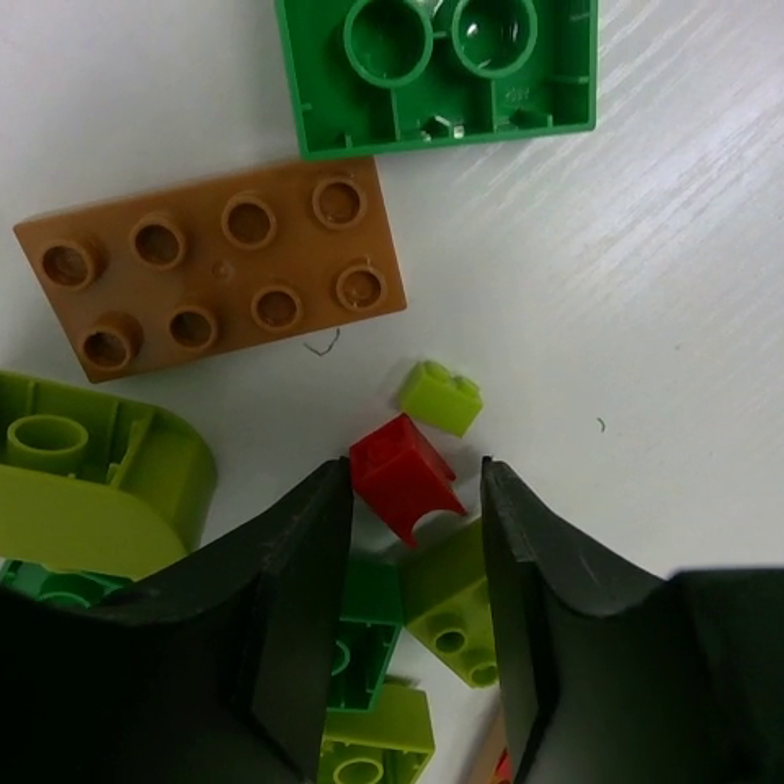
[request] OK, so which way does the orange-brown brick at 208,291 need to be slid to line up with the gripper, left or right in this view?
[reply] right
[request] Would the fingertips end up short of the orange-brown brick at 208,291 if the gripper moved forward exactly 2 centimetres?
[reply] no
[request] For the orange-brown brick at 208,291 to end up at the small red brick at 400,474, does it shift right or left?
[reply] right
[request] Along the camera's axes, how far is it from the dark green brick at 436,66 to the orange-brown brick at 208,291 in each of left/right, up/down and forward/back? (Unit: cm) Positive means right and up and forward.
[reply] -4.2, -3.5, 1.4
[request] In the frame, which way do you look from the small red brick at 400,474 to find the dark green brick at 436,66: down or up?
[reply] up
